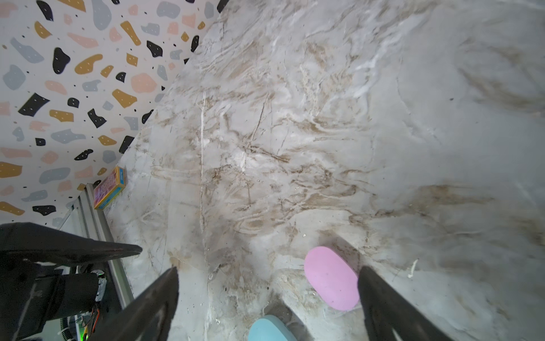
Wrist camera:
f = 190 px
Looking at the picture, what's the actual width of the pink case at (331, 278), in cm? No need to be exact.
4cm
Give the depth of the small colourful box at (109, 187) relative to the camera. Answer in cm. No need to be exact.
46cm
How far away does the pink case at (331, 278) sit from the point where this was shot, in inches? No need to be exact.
8in
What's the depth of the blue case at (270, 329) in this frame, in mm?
202mm
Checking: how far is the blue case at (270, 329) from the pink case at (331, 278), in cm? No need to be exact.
8cm
